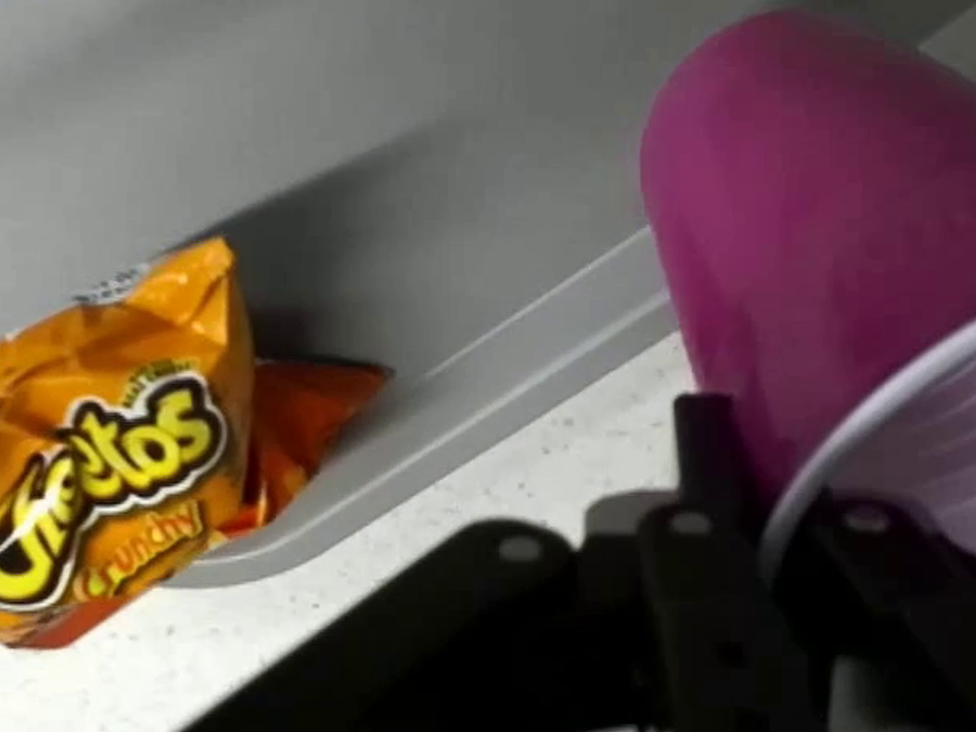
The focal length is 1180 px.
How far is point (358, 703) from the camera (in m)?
0.100
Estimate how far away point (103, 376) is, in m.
0.225
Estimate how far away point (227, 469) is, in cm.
23.7
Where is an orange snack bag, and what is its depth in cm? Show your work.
Position in the image: (117, 445)
Opposite edges: (19, 333), (166, 578)
Size in pixels = sqrt((166 - 19)**2 + (578 - 333)**2) = 286 px
Actual size ~ 5.8 cm
Distance from the camera = focal length * actual size / size in pixels = 1180 * 5.8 / 286 = 23.9 cm
